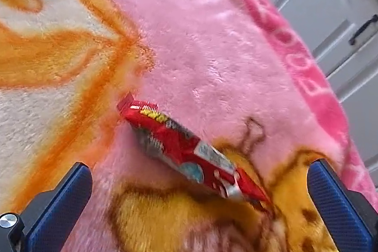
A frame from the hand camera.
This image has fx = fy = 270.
Measured from the camera, the farther of the red snack wrapper at pixel (x=192, y=154) and the pink blanket at pixel (x=218, y=53) is the pink blanket.
The span of the red snack wrapper at pixel (x=192, y=154) from edge to edge is 0.9 in.
